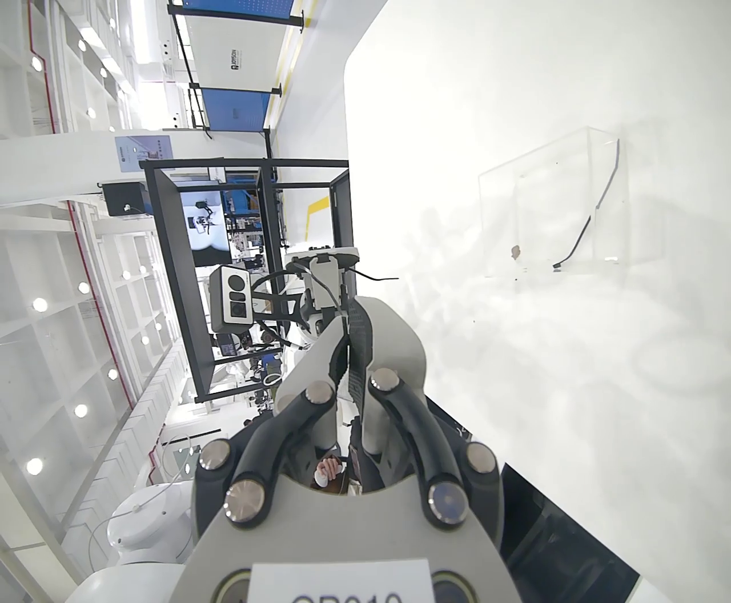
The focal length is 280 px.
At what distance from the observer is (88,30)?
2821mm

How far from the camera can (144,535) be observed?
39.3 centimetres

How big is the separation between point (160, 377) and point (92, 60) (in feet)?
15.84

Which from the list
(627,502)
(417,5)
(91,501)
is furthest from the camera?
(91,501)

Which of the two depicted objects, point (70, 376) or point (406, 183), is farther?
point (70, 376)

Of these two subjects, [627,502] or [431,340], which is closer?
[627,502]

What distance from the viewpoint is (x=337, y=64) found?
73.26 inches

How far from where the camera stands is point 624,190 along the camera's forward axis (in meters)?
0.17

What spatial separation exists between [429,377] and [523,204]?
296mm

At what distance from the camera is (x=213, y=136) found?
3664 mm

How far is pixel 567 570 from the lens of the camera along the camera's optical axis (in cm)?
48.2

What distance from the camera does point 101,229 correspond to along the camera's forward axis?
3657 mm

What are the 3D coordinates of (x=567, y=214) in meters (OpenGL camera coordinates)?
(0.174, 0.068, -0.212)

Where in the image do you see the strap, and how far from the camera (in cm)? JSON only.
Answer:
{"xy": [380, 279], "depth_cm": 55.6}

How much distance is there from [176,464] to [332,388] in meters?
5.74

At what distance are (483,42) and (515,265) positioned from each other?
0.22 meters

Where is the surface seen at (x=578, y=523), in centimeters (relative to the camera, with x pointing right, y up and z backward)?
(21.1, -21.0, -23.3)

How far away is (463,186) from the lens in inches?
12.28
